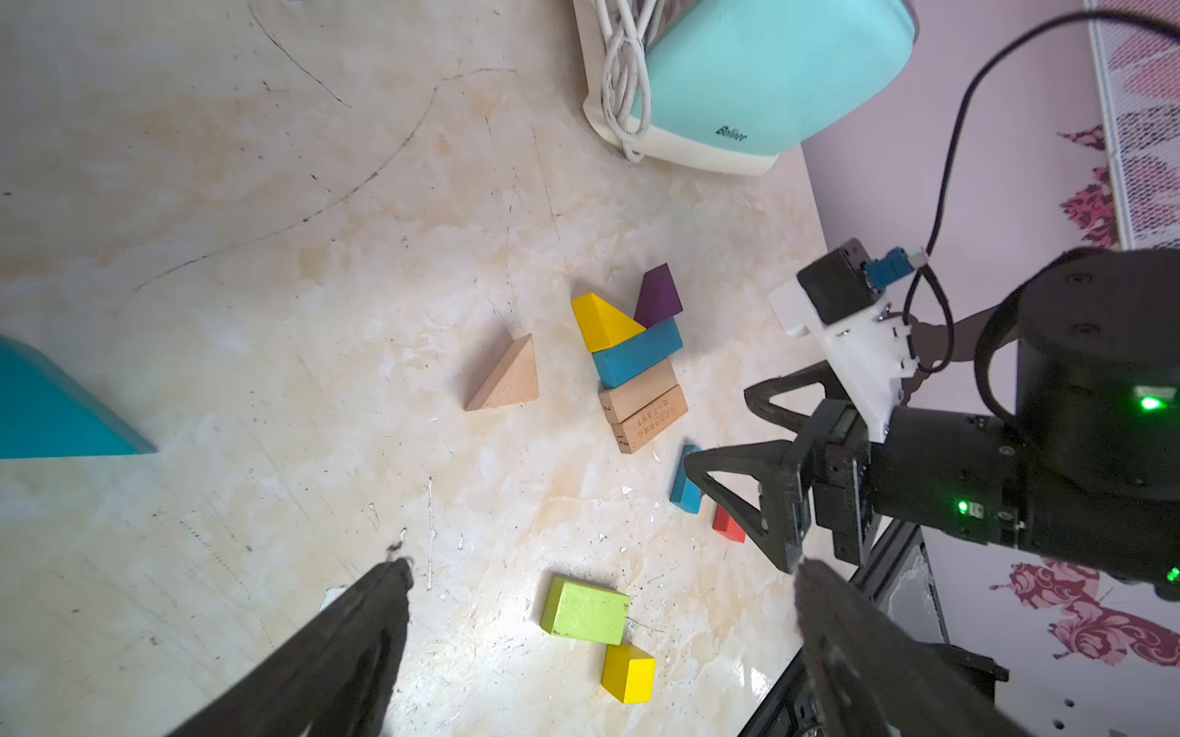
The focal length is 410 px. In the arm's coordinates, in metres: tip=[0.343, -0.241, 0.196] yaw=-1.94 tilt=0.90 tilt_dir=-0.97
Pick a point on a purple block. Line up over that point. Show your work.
Purple block: pixel (657, 305)
Going straight down, the gripper lands at: (410, 510)
Gap right in the image ≈ 0.177 m
Gap up in the image ≈ 0.146 m
Image right, in the arm's axes = (cos(yaw), sin(yaw)) = (cos(-1.94), sin(-1.94)) = (-0.361, -0.933)
Image up, in the arm's axes = (-sin(yaw), cos(yaw)) = (0.933, -0.361)
Move = gap right * image right + gap up * image up = 0.177 * (-0.361, -0.933) + 0.146 * (0.933, -0.361) = (0.072, -0.218) m
New position = tip + move = (0.343, -0.241) + (0.072, -0.218) = (0.415, -0.459) m
Distance to move = sqrt(0.072^2 + (-0.218)^2) = 0.230 m
Lined up already (within 0.02 m)? 0.230 >= 0.02, so no
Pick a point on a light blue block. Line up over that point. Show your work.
Light blue block: pixel (637, 354)
Going straight down, the gripper lands at: (410, 510)
Gap right in the image ≈ 0.160 m
Gap up in the image ≈ 0.105 m
Image right, in the arm's axes = (cos(yaw), sin(yaw)) = (cos(-1.94), sin(-1.94)) = (-0.361, -0.933)
Image up, in the arm's axes = (-sin(yaw), cos(yaw)) = (0.933, -0.361)
Move = gap right * image right + gap up * image up = 0.160 * (-0.361, -0.933) + 0.105 * (0.933, -0.361) = (0.040, -0.187) m
New position = tip + move = (0.343, -0.241) + (0.040, -0.187) = (0.383, -0.428) m
Distance to move = sqrt(0.040^2 + (-0.187)^2) = 0.191 m
Lined up already (within 0.02 m)? 0.191 >= 0.02, so no
